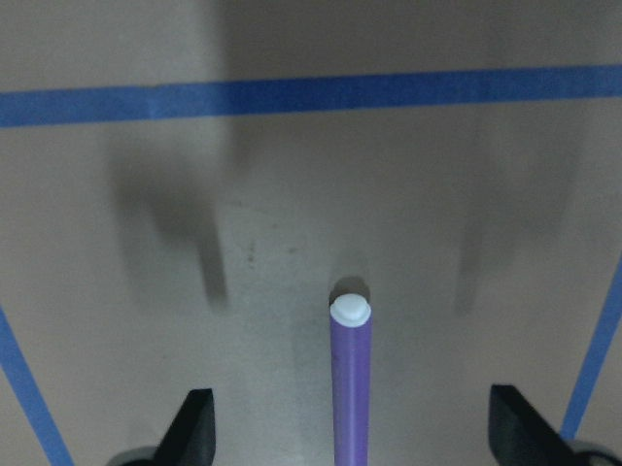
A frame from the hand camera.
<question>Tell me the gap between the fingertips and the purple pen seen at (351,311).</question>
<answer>Distance from the claw tips to the purple pen seen at (351,311) is estimated at 0.030m.</answer>
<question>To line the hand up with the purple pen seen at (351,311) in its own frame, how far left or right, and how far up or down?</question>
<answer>In the gripper's own frame, pointing the fingers straight at the purple pen seen at (351,311) calls for a shift of 0.002m to the right and 0.028m up.</answer>
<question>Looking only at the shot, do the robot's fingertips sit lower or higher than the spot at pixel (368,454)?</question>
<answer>The robot's fingertips are higher in the shot.</answer>
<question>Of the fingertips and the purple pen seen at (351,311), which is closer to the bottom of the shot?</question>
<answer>The fingertips are nearer the bottom of the shot than the purple pen seen at (351,311).</answer>
